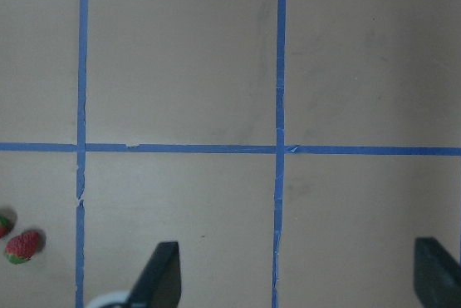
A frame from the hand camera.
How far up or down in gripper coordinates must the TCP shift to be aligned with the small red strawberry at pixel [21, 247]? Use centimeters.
13.2 cm down
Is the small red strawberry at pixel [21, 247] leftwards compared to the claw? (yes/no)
yes
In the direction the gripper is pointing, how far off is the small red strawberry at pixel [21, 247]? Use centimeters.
around 27.2 cm
